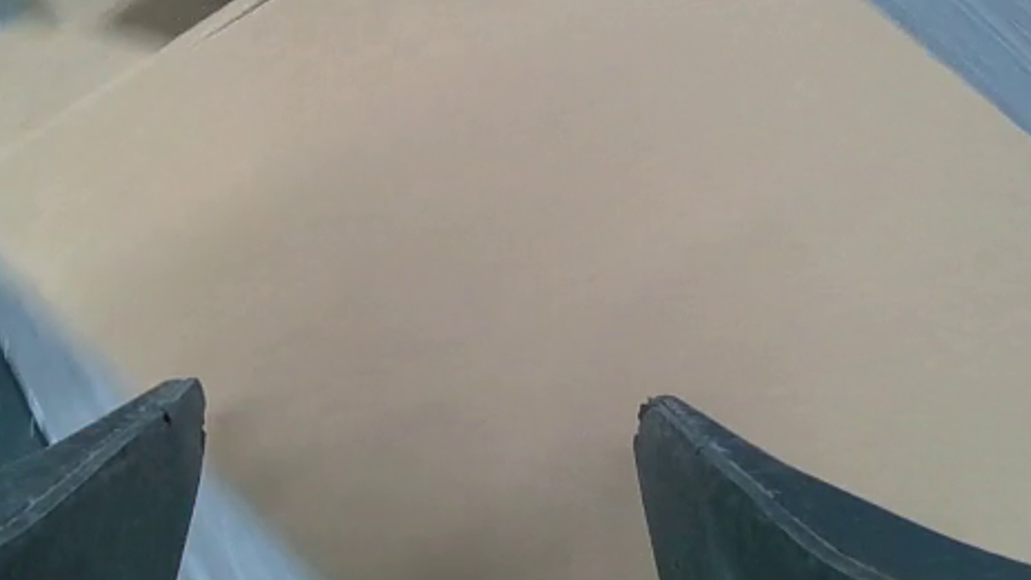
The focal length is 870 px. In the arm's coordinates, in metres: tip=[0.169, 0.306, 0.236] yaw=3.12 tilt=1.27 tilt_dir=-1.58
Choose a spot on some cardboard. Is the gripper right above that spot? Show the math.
Cardboard: at (445, 205)
Going straight down, the gripper lands at: (425, 461)
Offset right in the picture ≈ 0.005 m
Offset up in the picture ≈ 0.065 m
Picture right, in the arm's axes = (cos(yaw), sin(yaw)) = (cos(3.12), sin(3.12)) = (-1.000, 0.022)
Picture up, in the arm's axes = (-sin(yaw), cos(yaw)) = (-0.022, -1.000)
Move = offset right × picture right + offset up × picture up = 0.005 × (-1.000, 0.022) + 0.065 × (-0.022, -1.000) = (-0.006, -0.065) m
New position = tip + move = (0.169, 0.306) + (-0.006, -0.065) = (0.163, 0.241) m
Distance to move = √((-0.006)² + (-0.065)²) = 0.065 m
Lined up (within 0.02 m)? 0.065 ≥ 0.02, so no
